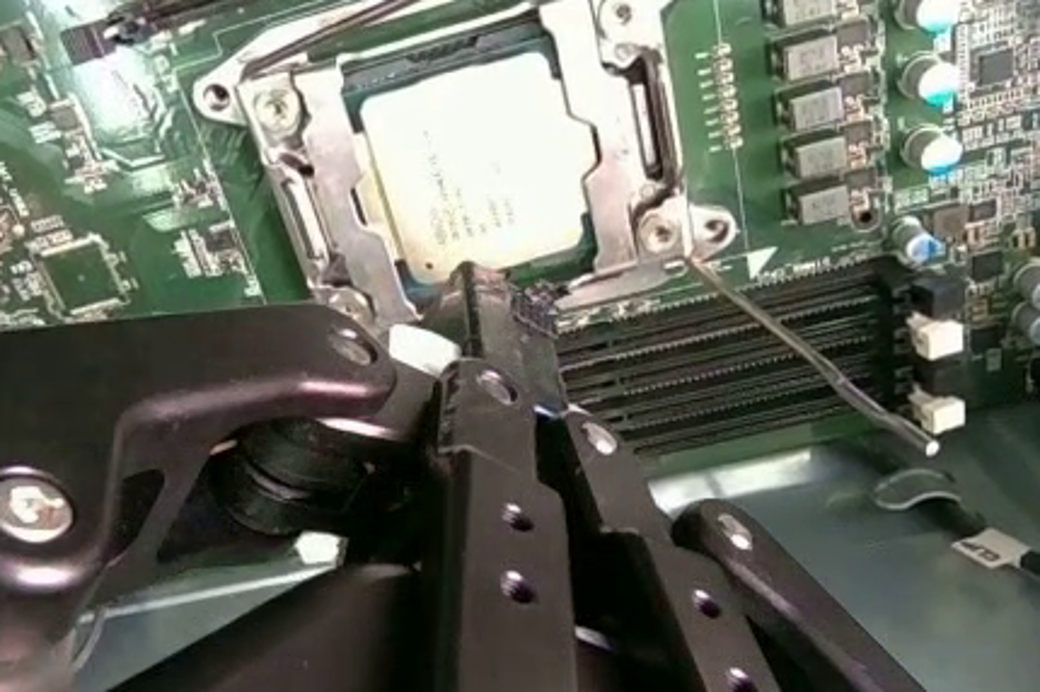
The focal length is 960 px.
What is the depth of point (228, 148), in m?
0.20
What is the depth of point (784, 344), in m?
0.22
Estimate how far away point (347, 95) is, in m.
0.19
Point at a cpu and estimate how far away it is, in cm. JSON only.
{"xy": [472, 163], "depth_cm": 19.4}
